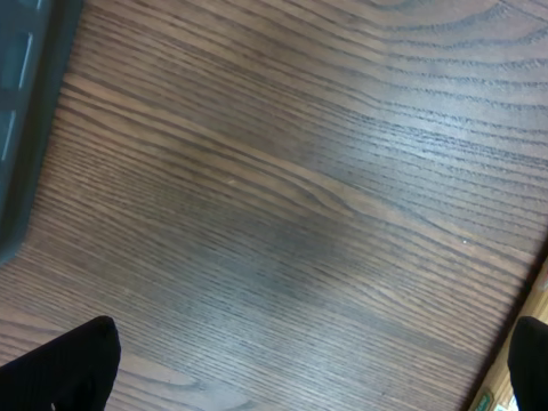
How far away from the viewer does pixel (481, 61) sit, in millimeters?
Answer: 194
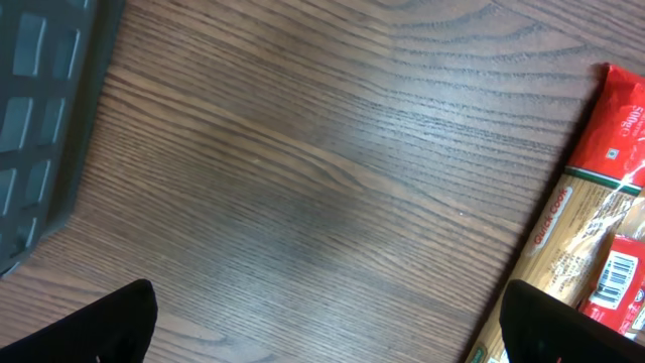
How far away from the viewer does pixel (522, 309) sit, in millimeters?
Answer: 78
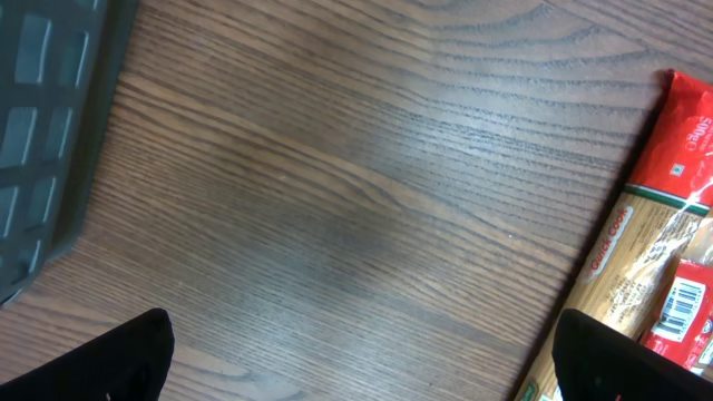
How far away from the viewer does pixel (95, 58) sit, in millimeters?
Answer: 191
